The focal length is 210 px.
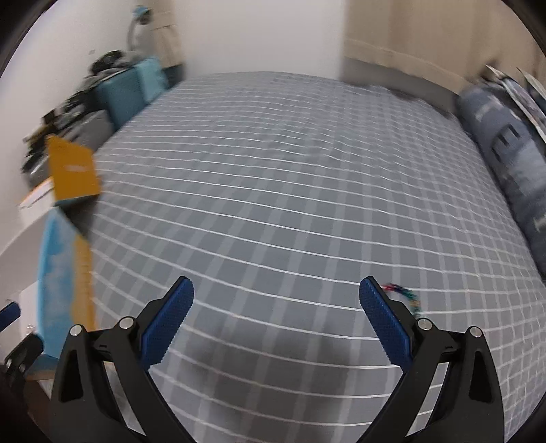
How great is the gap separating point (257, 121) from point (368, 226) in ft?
1.490

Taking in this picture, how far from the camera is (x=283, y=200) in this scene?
14.15 inches

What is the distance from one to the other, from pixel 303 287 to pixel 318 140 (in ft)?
1.281

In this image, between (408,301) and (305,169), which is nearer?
(408,301)

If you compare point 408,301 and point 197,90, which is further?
point 197,90

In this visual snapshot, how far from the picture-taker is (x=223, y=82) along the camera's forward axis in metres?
0.779

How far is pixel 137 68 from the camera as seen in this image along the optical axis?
2.008 ft

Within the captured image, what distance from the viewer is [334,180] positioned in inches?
15.76

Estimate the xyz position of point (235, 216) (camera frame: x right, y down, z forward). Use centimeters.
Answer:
(-6.8, -1.0, 33.2)

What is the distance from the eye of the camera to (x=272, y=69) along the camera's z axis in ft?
2.641

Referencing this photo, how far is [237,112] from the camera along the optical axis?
627mm

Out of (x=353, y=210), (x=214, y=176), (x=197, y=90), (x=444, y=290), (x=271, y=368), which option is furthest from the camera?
(x=197, y=90)

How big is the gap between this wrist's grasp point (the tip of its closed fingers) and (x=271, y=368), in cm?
13.2

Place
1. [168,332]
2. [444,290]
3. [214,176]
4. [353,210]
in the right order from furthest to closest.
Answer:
1. [214,176]
2. [353,210]
3. [444,290]
4. [168,332]

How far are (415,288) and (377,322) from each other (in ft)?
0.716

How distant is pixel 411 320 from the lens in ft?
0.224

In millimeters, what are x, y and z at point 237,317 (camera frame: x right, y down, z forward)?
(-48, 112, 225)

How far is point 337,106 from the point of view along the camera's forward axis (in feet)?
2.118

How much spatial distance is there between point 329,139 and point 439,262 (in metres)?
0.395

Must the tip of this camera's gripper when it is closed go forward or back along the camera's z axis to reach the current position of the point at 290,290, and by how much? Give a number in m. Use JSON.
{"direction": "forward", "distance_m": 0.122}

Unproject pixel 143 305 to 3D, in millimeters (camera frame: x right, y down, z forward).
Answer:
(-180, 112, 222)

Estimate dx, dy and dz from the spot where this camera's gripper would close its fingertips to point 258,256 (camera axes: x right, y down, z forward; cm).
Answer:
(-2.9, 1.0, 15.3)

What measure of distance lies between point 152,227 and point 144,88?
86.4 cm

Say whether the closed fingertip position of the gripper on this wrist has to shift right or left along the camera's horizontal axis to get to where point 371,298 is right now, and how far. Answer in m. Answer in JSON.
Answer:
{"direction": "right", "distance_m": 0.046}

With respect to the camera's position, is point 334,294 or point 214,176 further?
point 214,176

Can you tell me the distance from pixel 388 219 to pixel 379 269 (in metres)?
0.107

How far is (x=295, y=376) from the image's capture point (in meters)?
0.178
